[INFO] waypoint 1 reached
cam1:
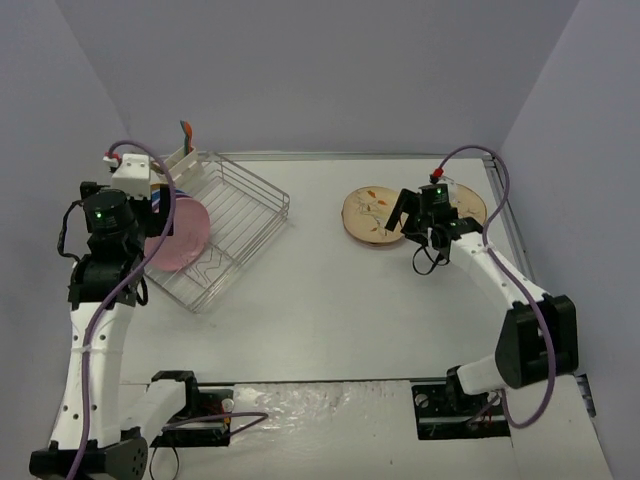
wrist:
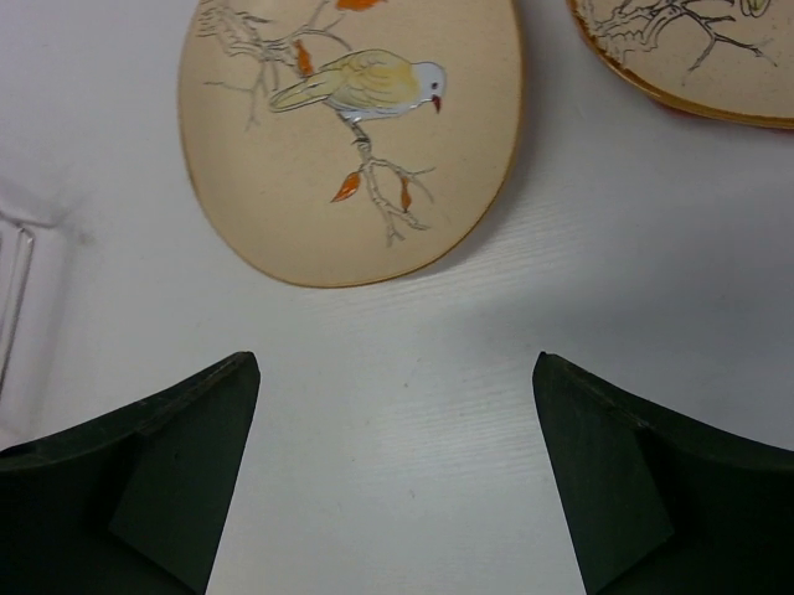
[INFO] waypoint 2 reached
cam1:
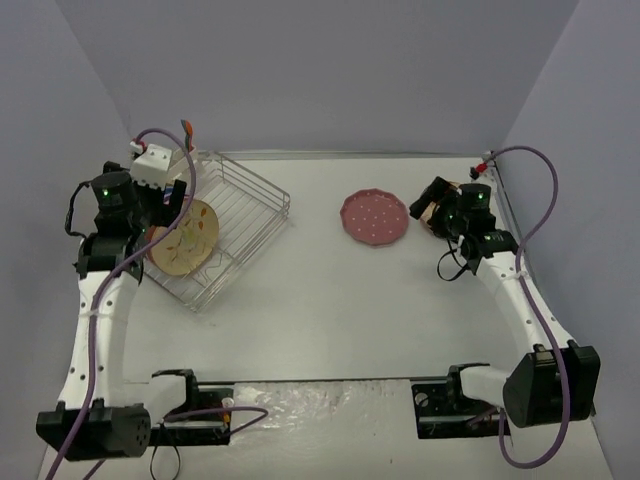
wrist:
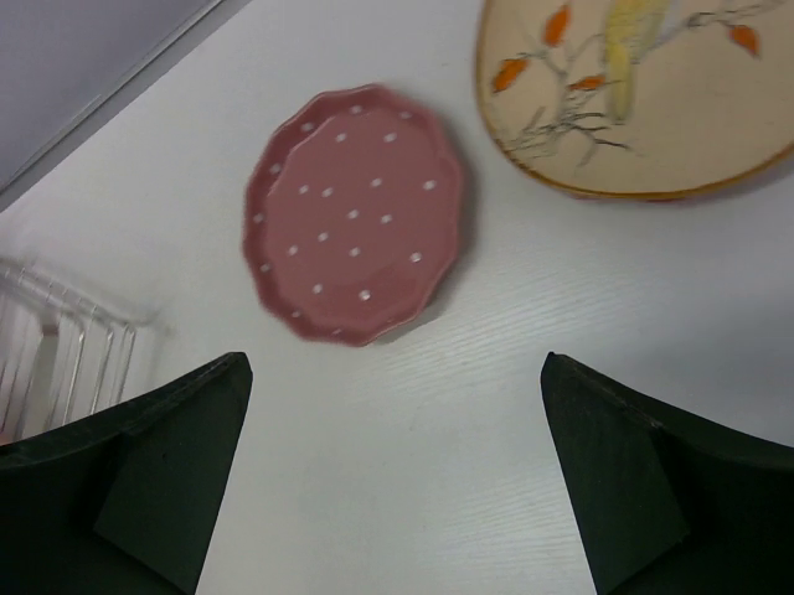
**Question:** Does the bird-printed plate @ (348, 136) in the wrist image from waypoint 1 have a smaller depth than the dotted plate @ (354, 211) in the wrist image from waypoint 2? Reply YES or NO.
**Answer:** YES

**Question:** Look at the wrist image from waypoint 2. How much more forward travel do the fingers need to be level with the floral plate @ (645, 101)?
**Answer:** roughly 18.4 centimeters

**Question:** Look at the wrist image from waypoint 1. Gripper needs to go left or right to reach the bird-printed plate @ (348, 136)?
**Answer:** left

